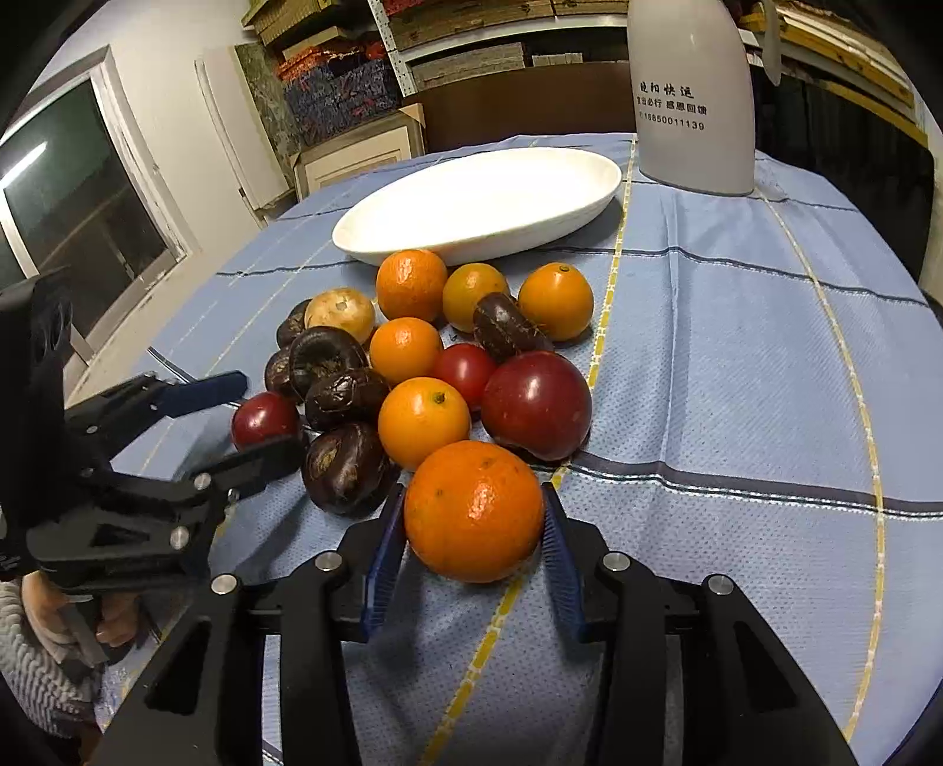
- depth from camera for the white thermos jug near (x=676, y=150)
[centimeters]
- ~25.1 cm
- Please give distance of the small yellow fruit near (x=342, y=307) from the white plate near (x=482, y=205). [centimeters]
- ~19.1 cm
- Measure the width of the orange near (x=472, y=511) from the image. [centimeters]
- ~4.2 cm
